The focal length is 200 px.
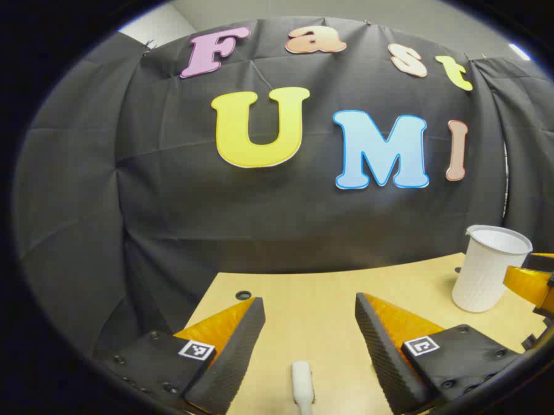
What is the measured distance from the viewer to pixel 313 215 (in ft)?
2.269

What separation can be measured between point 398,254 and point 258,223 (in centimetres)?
58.6

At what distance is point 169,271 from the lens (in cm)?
74.9

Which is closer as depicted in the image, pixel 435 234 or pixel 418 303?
pixel 418 303

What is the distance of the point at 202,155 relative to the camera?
27.22 inches

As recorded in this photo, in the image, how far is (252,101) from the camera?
651mm

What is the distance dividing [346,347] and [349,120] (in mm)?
820

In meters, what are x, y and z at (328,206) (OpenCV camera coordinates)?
(0.181, -0.003, 0.683)

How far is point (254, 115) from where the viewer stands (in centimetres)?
66.3

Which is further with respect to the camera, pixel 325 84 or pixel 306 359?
pixel 325 84

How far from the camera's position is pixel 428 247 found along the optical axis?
0.668m

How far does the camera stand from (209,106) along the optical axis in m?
0.667

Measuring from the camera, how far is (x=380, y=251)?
2.253 feet

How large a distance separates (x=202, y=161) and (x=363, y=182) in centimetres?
60.2

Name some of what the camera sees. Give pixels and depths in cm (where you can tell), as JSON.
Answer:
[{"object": "wooden desktop", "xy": [312, 294], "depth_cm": 59.9}, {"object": "white broom handle", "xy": [303, 384]}, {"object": "bin", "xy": [488, 268]}]

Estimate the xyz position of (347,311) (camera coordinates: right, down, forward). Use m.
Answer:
(0.198, 0.353, 0.486)

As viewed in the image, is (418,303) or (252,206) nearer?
(418,303)

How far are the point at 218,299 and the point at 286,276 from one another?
285mm
